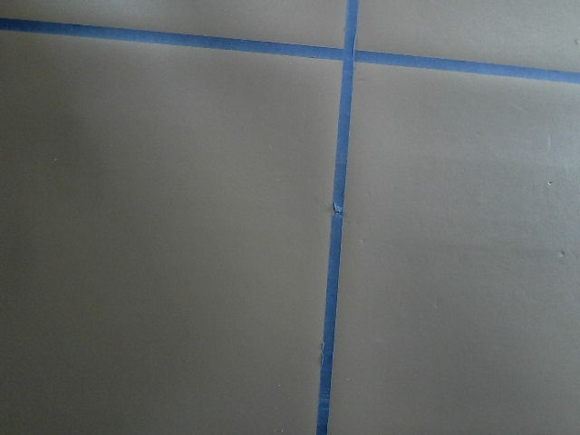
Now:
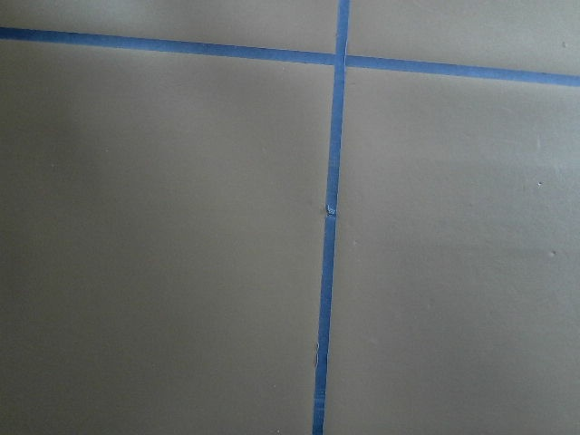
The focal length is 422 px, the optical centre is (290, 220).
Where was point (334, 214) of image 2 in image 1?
[341, 212]
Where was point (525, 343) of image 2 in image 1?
[532, 345]
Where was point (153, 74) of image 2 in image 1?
[158, 68]
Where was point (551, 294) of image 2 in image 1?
[559, 295]
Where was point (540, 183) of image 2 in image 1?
[550, 182]
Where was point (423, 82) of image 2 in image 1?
[433, 78]
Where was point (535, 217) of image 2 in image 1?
[544, 216]
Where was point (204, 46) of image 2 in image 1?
[210, 40]
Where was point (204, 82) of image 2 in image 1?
[210, 76]
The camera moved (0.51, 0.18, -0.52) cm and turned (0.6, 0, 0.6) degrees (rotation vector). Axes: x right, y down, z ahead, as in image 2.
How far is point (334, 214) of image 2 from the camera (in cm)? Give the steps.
Match in image 1: (341, 212)
Lens distortion: small
With the camera's turn undone = (341, 212) rotated by (-0.6, 0, -0.6) degrees = (341, 216)
Disparity in x = 341 - 334 = 7 px, too small to triangulate
Depth by eye ≈ 36.3 cm
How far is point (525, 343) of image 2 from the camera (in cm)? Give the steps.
Match in image 1: (532, 345)
Lens distortion: small
With the camera's turn undone = (532, 345) rotated by (-0.6, 0, -0.6) degrees = (534, 347)
Disparity in x = 534 - 525 = 9 px, too small to triangulate
Depth by eye ≈ 37.5 cm
